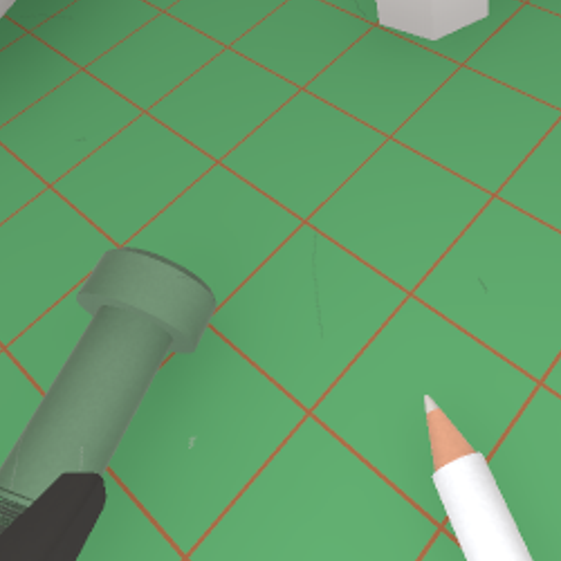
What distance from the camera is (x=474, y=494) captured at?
10.1 cm

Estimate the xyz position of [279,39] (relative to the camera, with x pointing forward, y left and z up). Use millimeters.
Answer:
(181, 1, 73)

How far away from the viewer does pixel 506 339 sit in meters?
0.12

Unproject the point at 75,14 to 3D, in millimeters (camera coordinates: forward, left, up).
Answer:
(210, 68, 89)

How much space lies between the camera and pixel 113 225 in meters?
0.16

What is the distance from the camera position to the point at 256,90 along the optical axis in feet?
0.57

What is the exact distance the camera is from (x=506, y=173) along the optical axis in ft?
0.46

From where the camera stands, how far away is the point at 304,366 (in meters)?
0.13

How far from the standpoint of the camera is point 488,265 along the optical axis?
0.13 meters

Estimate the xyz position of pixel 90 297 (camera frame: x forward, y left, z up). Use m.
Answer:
(0.124, 0.035, -0.002)

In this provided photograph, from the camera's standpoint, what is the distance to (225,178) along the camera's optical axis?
160mm

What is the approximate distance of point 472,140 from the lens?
146 mm
